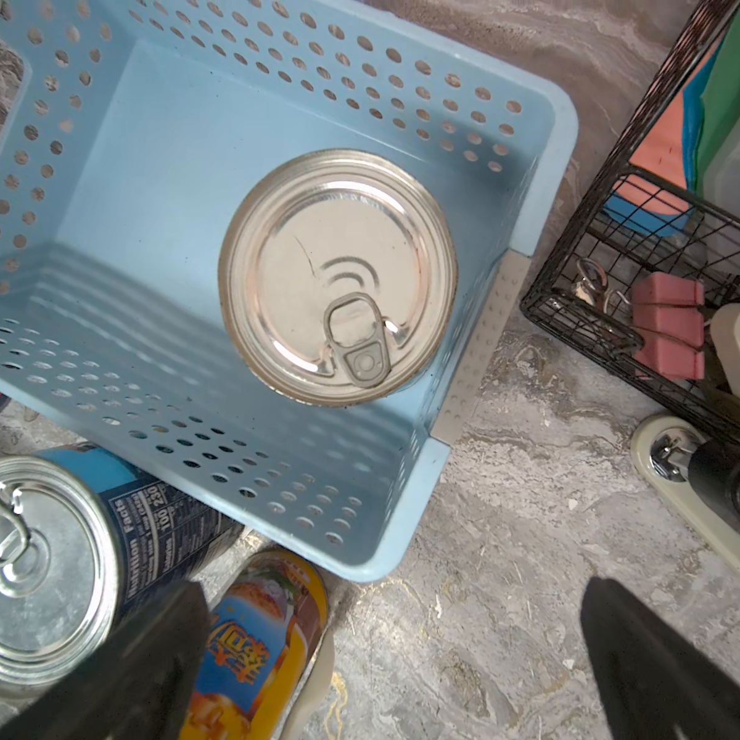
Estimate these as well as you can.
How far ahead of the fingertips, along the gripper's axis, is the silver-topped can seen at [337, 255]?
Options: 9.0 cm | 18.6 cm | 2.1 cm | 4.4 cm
9.0 cm
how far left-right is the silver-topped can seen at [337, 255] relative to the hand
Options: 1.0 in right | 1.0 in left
1.0 in left
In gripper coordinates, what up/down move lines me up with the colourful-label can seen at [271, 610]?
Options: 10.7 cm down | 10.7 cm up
10.7 cm down
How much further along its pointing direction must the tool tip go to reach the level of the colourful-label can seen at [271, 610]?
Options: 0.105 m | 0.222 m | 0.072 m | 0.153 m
0.072 m
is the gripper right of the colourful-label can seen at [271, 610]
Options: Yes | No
Yes
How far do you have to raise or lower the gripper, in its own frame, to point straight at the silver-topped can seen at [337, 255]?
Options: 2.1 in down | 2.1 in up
2.1 in up
